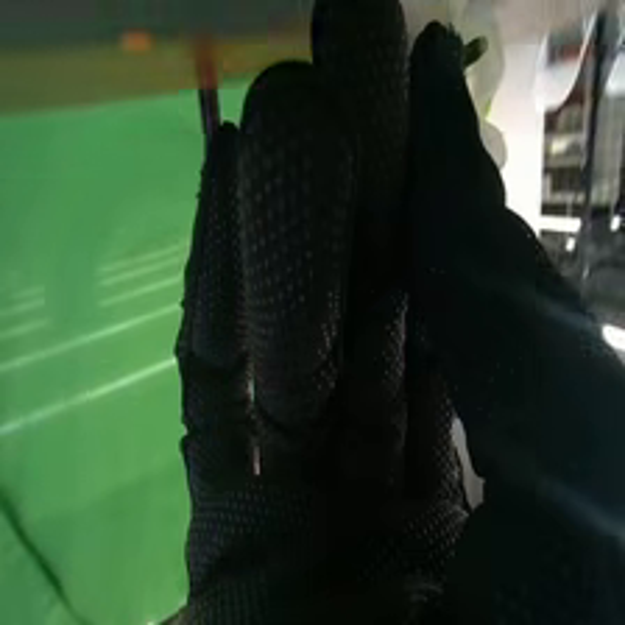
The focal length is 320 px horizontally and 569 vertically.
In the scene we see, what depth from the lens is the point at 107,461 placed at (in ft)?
3.840

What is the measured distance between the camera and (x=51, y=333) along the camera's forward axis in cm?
103.3

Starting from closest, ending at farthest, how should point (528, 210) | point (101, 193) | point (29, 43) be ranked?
point (29, 43), point (101, 193), point (528, 210)

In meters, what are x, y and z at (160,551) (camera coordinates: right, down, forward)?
(-0.646, 0.564, 1.303)

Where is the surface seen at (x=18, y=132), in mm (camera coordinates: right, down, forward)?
(-873, -294, 920)

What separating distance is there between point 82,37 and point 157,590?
56.86 inches

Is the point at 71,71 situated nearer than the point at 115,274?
Yes

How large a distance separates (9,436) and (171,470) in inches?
19.87

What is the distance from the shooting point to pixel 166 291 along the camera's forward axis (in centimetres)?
116.0

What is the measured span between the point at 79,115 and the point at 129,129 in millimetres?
135

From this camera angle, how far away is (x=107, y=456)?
1168 millimetres

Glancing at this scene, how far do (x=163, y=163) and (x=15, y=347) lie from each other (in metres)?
0.565

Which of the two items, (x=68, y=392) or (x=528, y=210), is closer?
(x=68, y=392)

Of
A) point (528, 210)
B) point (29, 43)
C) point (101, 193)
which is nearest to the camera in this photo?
point (29, 43)

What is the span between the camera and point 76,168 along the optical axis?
0.987m

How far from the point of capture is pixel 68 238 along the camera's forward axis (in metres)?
1.009

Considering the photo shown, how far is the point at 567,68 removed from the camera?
210.8 cm

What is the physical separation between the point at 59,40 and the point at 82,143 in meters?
0.994

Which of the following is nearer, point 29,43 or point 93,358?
point 29,43

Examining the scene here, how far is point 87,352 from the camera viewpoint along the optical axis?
1.087 metres

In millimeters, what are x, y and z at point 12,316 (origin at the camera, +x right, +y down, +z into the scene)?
(-953, 11, 984)

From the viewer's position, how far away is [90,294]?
106.1 cm

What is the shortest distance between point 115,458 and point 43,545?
0.275m
